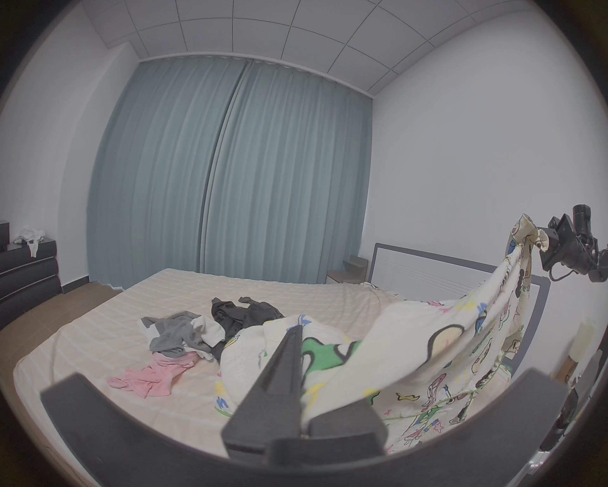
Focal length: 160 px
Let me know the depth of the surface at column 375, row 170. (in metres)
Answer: 1.743 metres
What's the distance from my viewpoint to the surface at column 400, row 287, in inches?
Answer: 47.9 inches
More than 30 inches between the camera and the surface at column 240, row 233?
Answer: yes
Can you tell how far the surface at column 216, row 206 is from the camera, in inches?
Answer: 56.1 inches
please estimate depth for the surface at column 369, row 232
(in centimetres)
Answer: 177.7 centimetres
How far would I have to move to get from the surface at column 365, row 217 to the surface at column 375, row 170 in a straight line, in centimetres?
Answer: 57.0 centimetres
